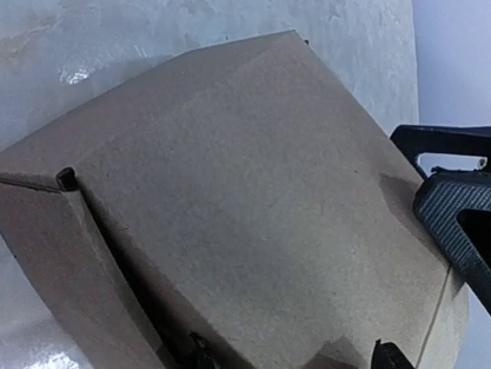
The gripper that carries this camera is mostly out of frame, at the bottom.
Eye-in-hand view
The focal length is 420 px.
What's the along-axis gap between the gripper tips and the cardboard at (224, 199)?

about 18 mm

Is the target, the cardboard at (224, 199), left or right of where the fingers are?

left

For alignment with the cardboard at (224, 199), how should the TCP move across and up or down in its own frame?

16 mm left and 37 mm up

